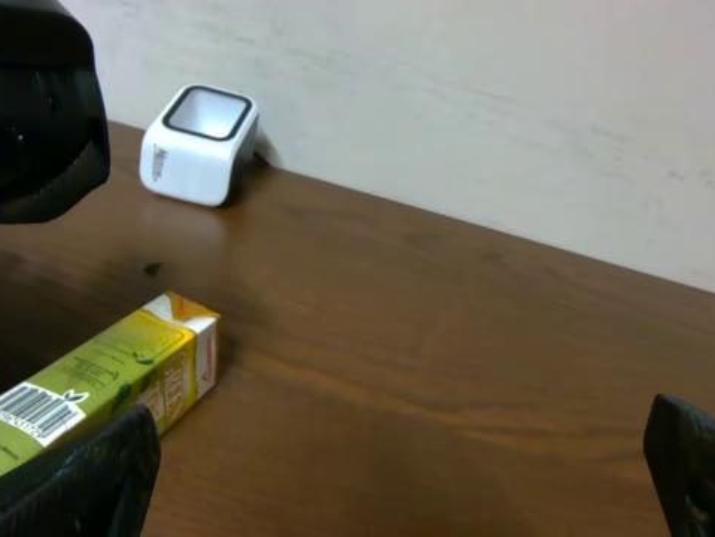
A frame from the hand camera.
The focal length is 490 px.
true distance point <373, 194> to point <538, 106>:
224mm
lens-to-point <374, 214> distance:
576mm
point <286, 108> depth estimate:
591mm
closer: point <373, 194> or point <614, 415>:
Point <614, 415>
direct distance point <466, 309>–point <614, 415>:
150mm
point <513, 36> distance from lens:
510mm
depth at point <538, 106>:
539mm
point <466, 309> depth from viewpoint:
445mm
